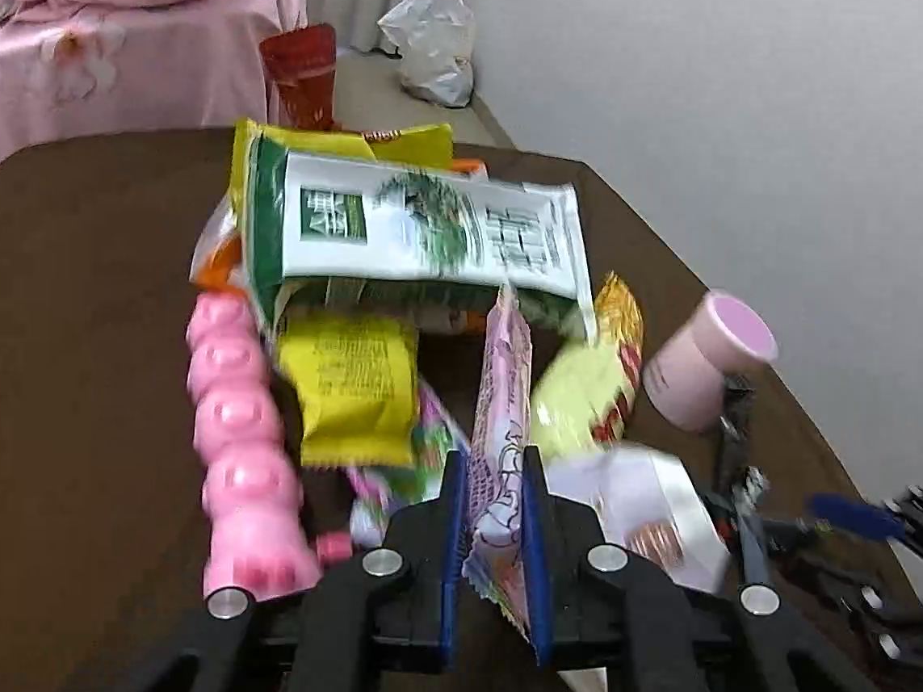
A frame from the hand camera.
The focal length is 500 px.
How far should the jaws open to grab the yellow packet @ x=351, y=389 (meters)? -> 0.046 m
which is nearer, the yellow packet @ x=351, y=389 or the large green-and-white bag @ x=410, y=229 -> the yellow packet
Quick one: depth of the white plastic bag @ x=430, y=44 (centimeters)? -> 149.3 cm
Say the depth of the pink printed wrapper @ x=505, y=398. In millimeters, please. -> 133 mm
